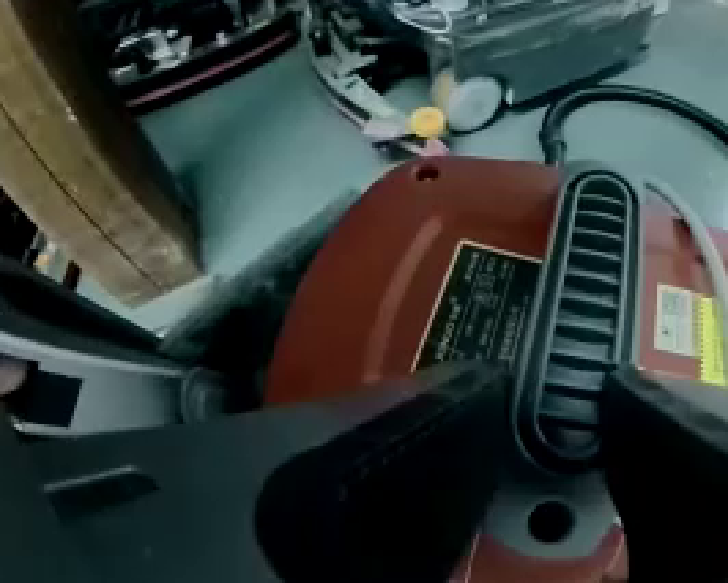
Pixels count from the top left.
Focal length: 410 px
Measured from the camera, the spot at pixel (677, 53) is 747 millimeters away.
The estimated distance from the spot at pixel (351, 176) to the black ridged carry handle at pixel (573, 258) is 695 millimeters.
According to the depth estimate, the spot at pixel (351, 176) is 775 millimeters from the camera.
